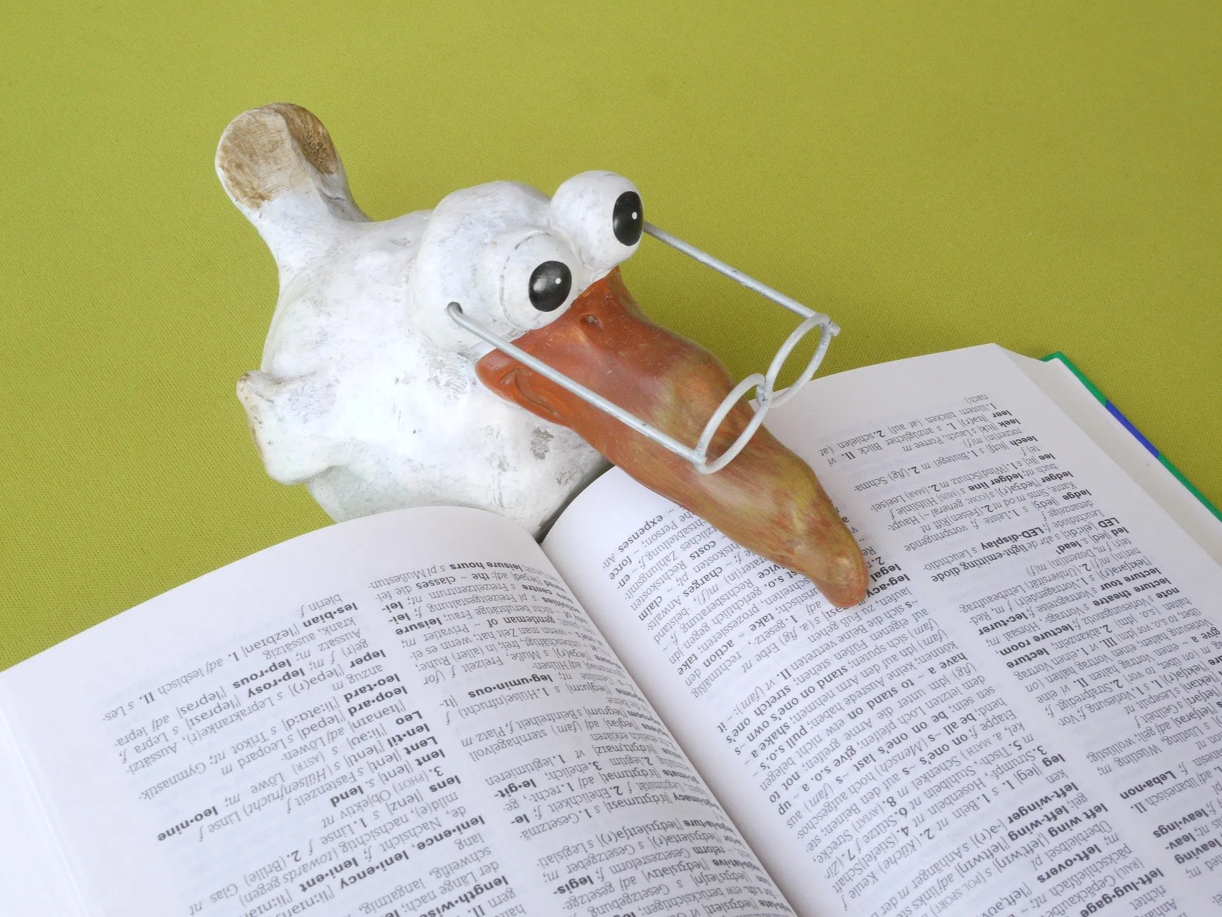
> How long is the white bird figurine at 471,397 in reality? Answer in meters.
0.170 meters
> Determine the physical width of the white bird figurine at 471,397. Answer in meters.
0.086 meters
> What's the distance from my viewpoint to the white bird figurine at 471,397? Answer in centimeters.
40.4 centimeters
